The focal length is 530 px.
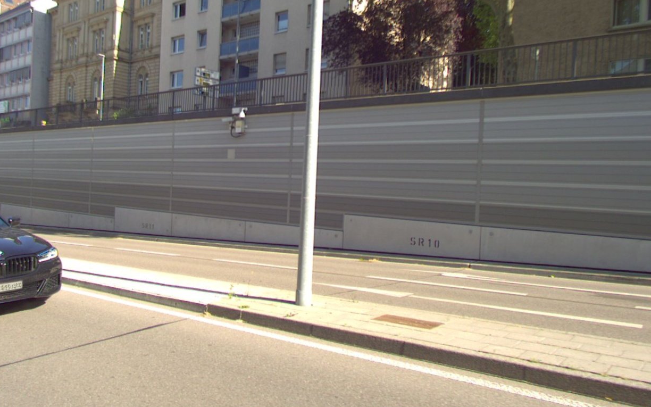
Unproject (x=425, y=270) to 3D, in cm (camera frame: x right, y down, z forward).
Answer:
(226, 149, 1266)

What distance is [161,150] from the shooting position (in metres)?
20.9

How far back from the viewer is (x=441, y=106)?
14291mm

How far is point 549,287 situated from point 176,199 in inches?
555

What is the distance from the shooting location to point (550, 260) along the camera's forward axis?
1282cm

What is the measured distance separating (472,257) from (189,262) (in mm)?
7030

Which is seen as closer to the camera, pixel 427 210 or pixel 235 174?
pixel 427 210

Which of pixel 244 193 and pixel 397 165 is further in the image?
pixel 244 193

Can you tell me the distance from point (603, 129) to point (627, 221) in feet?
6.47

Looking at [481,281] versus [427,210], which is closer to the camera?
[481,281]

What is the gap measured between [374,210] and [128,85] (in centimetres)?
3781

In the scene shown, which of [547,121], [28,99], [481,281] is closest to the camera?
[481,281]

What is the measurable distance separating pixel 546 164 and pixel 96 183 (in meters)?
19.0

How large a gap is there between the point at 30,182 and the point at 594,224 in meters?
26.5

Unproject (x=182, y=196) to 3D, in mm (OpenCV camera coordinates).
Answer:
(-5537, -266, 20039)

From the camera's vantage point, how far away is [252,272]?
10926mm

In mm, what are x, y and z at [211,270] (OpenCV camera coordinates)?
(-2439, 1375, 11146)

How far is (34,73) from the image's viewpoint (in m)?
53.9

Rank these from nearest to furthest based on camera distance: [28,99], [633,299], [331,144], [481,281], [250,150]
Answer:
[633,299]
[481,281]
[331,144]
[250,150]
[28,99]

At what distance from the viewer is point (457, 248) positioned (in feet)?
46.0

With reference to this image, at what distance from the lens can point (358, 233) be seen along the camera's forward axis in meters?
15.6

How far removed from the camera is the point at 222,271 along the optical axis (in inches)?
429

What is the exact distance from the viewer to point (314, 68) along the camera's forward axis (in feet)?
20.6
